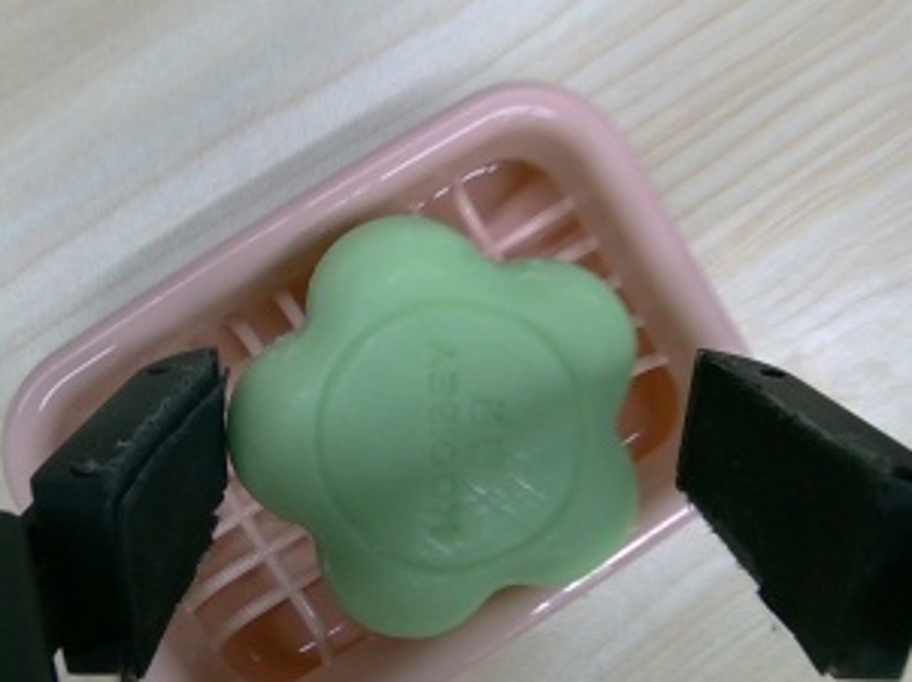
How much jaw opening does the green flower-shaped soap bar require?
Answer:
approximately 5.5 cm
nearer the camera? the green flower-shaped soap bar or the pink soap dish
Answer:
the green flower-shaped soap bar
